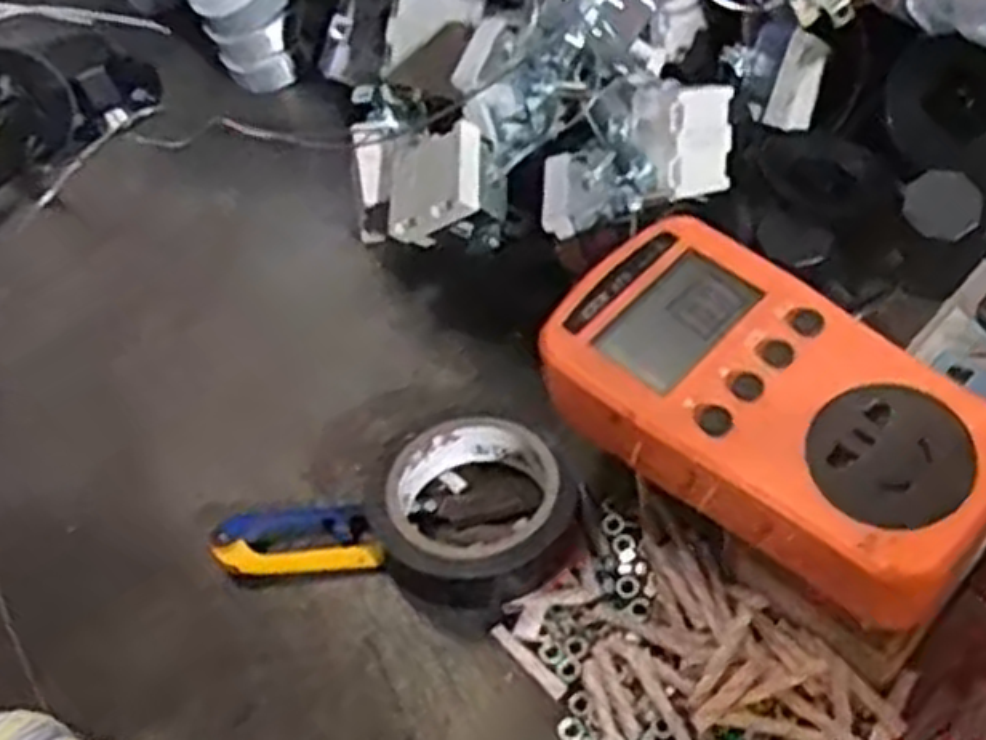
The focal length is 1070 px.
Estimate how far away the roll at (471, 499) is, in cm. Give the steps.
Edge pixels: (364, 510), (578, 510)
Real span across the line of sight ≈ 6.5 cm
Span in pixels = 578 - 364 = 214 px
Distance from the camera = focal length × real span / span in pixels = 1070 × 6.5 / 214 = 32.5 cm
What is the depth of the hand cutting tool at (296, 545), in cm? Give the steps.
Edge pixels: (211, 554), (379, 544)
Real span across the line of sight ≈ 5.2 cm
Span in pixels = √((379 - 211)² + (554 - 544)²) = 168 px
Distance from the camera = focal length × real span / span in pixels = 1070 × 5.2 / 168 = 33.1 cm
